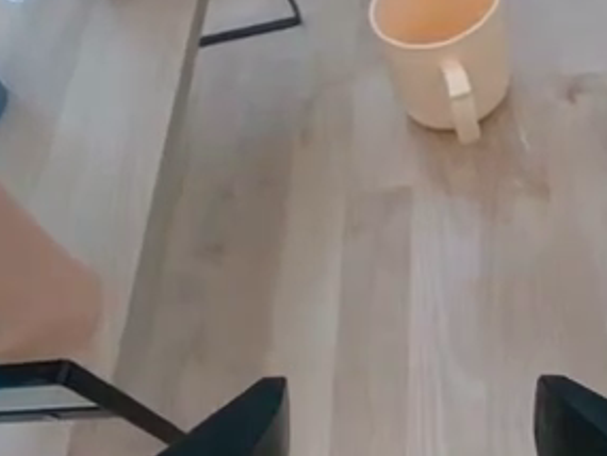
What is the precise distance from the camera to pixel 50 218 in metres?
0.375

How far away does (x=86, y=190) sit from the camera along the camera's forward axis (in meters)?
0.377

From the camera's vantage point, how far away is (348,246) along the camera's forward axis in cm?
48.0

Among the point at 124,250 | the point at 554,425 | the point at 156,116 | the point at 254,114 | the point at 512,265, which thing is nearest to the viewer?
the point at 554,425

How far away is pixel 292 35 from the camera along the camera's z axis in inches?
24.66

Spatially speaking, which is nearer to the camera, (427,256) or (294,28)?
(427,256)

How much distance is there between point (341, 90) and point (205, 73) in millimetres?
141

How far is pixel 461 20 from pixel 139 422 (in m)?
0.349

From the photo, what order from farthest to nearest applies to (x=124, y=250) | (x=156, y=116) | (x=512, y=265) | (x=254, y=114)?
(x=254, y=114), (x=512, y=265), (x=156, y=116), (x=124, y=250)

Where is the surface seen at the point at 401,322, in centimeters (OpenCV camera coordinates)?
(6.3, 6.1, 43.3)

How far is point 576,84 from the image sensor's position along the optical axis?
489 millimetres

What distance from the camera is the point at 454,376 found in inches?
15.78

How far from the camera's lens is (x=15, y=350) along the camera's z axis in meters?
0.296

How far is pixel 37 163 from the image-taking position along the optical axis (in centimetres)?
40.5

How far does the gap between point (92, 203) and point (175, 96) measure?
2.98 inches

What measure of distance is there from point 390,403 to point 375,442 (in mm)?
25

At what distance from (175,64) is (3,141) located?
0.115 m

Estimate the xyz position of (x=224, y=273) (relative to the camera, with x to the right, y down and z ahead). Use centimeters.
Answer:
(-5.6, 3.4, 50.6)

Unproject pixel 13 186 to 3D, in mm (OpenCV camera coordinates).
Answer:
(-161, -22, 401)

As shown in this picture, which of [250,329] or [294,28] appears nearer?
[250,329]

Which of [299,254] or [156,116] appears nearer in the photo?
[156,116]

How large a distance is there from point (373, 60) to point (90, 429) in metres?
0.356

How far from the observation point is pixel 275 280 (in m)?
0.486
